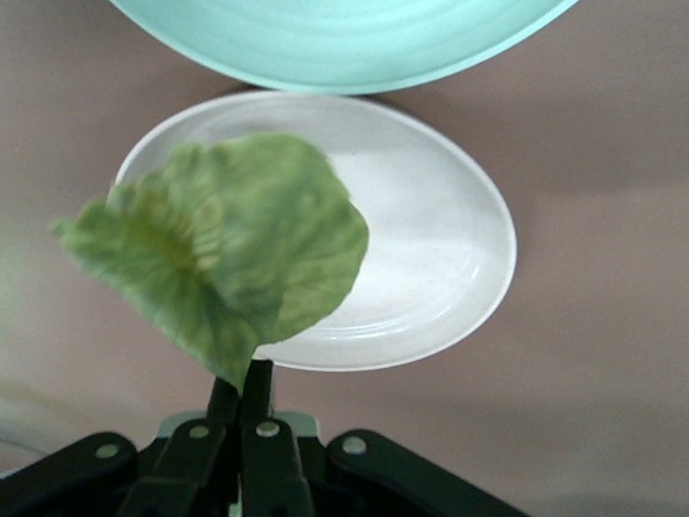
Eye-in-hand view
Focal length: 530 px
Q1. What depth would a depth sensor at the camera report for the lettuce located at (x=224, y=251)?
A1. 142 millimetres.

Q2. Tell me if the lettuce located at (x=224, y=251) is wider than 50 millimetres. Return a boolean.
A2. True

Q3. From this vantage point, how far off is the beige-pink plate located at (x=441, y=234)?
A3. 260 millimetres.

